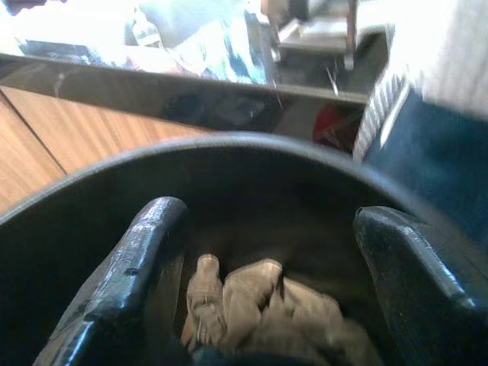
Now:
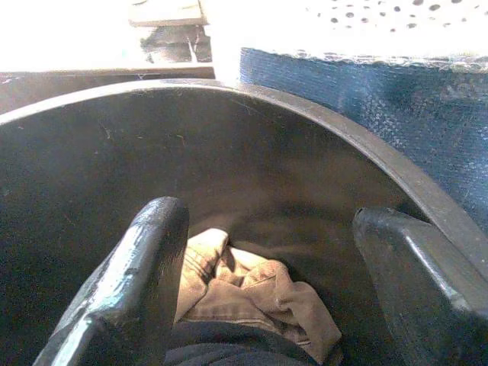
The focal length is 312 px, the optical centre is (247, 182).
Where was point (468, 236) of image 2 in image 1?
on the gripper
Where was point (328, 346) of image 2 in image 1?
out of view
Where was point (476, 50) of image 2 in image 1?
out of view
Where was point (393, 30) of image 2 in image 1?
out of view
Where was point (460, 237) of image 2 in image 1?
on the gripper
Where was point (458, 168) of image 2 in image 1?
out of view
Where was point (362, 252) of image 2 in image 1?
on the gripper
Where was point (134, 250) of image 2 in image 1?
on the gripper
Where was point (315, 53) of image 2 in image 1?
out of view
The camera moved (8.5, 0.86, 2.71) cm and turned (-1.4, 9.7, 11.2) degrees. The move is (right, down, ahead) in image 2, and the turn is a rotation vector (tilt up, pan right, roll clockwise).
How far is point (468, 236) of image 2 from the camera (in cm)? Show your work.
Same point in image 1: it moves with the camera, so can't triangulate
Estimated depth: about 7.6 cm
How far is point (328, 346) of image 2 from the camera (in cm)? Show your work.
Same point in image 1: out of view, so can't triangulate
Estimated depth: about 21.9 cm
